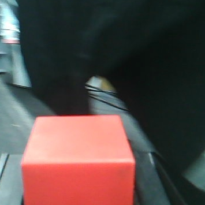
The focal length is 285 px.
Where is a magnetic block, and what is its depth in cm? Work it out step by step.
Pixel: (78, 176)
Opposite edges: (22, 178), (134, 178)
Apparent size = 134 - 22 = 112 px
True size ≈ 3.3 cm
Distance from the camera = focal length · true size / apparent size = 285 · 3.3 / 112 = 8.4 cm
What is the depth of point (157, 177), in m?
0.10
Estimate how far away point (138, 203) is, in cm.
9.4
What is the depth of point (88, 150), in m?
0.09
